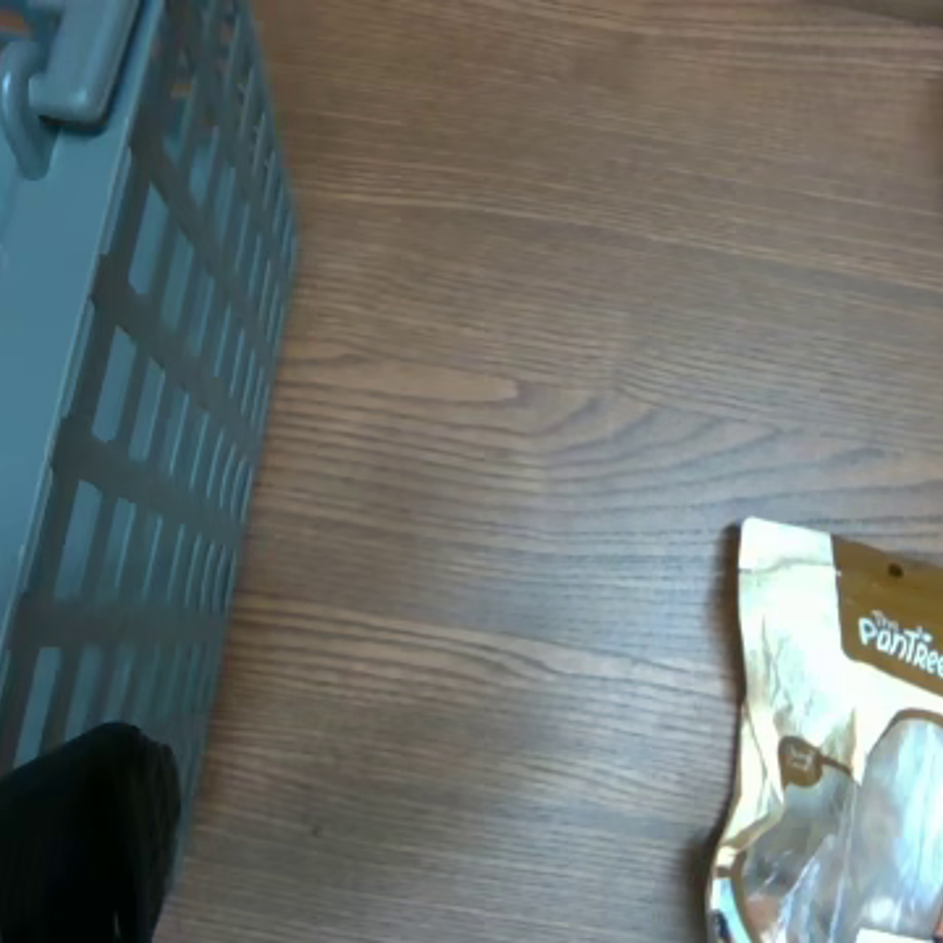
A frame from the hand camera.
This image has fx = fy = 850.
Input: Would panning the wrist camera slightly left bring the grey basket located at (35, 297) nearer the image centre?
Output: yes
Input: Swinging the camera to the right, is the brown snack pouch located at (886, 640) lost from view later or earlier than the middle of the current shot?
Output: later
